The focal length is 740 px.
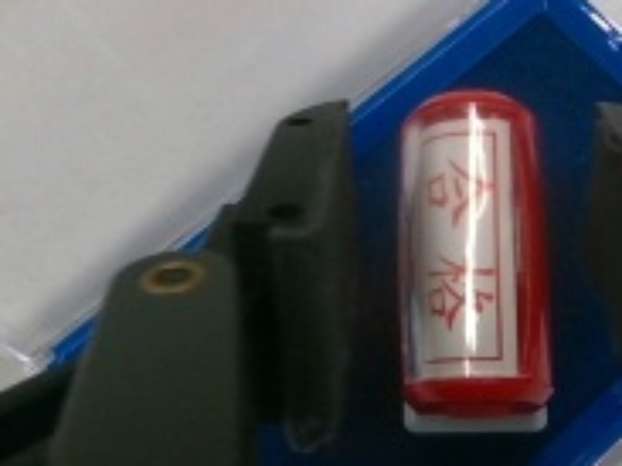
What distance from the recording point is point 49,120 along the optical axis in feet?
0.609

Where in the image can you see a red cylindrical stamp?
(474, 263)

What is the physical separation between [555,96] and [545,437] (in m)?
0.069

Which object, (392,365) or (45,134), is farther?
(45,134)

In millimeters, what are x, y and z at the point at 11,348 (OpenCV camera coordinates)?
(-63, 25, 169)

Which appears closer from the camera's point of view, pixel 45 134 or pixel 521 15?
pixel 521 15

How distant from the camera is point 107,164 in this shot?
0.588 feet

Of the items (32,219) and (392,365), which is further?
(32,219)

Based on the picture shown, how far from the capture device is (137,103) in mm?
183

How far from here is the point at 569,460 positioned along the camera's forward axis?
0.126m

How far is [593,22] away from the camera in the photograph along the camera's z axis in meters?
0.148

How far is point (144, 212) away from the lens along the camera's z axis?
17.4 centimetres

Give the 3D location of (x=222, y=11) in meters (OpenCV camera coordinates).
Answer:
(-0.021, -0.055, 0.187)

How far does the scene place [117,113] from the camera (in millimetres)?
183

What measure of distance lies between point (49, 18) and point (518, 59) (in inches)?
4.64

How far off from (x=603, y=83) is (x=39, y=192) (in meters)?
0.129

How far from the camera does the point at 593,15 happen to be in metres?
0.148

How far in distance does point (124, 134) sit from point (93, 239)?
1.03 inches
